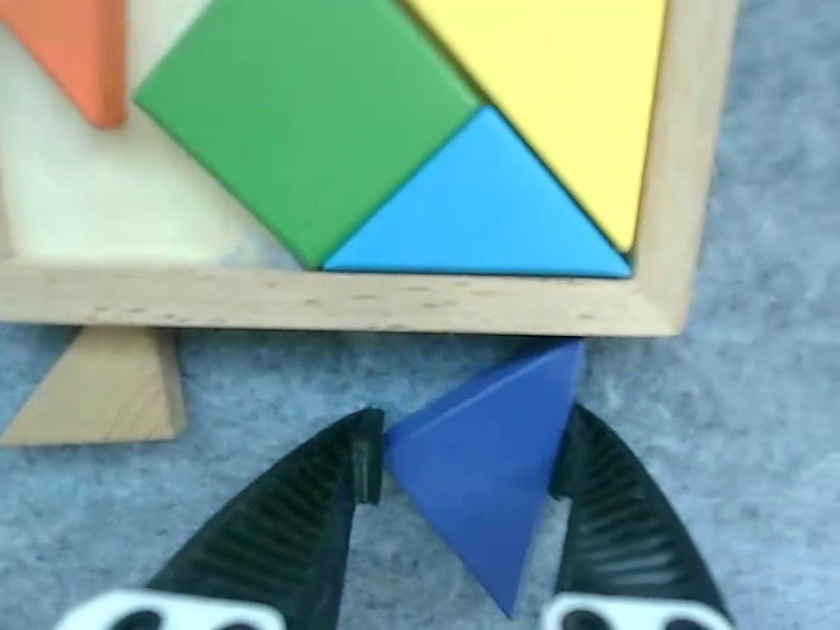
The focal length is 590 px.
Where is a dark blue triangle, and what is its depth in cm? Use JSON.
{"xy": [470, 458], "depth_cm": 10.6}
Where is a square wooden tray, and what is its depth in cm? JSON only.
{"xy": [97, 250], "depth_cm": 8.9}
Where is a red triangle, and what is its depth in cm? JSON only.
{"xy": [74, 38], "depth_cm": 7.5}
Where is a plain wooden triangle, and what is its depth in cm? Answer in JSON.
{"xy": [112, 390], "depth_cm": 10.1}
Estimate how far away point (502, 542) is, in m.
0.113
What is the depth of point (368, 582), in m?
0.130
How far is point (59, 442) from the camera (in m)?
0.105
